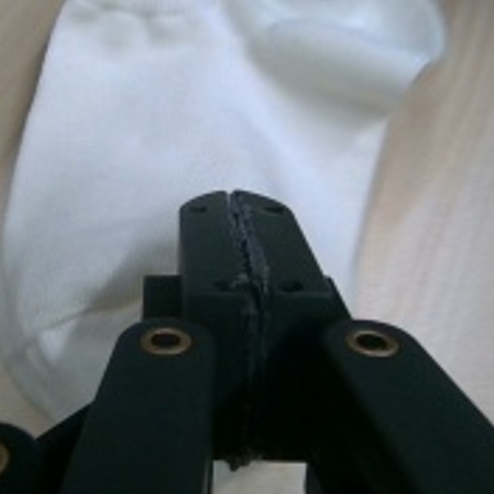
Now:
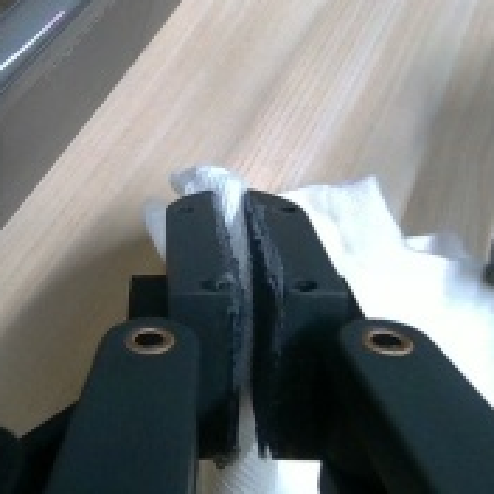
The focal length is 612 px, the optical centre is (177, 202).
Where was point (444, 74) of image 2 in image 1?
out of view
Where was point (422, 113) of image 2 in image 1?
out of view
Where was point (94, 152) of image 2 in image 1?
out of view
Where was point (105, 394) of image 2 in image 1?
on the gripper
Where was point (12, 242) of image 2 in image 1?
out of view
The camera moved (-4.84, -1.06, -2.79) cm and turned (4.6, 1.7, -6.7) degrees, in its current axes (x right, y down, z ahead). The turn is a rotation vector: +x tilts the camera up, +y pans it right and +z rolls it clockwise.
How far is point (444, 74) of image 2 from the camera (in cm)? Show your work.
Match in image 1: out of view, so can't triangulate
Estimated depth ≈ 24.0 cm
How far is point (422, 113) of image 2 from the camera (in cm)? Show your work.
Match in image 1: out of view, so can't triangulate
Estimated depth ≈ 22.5 cm
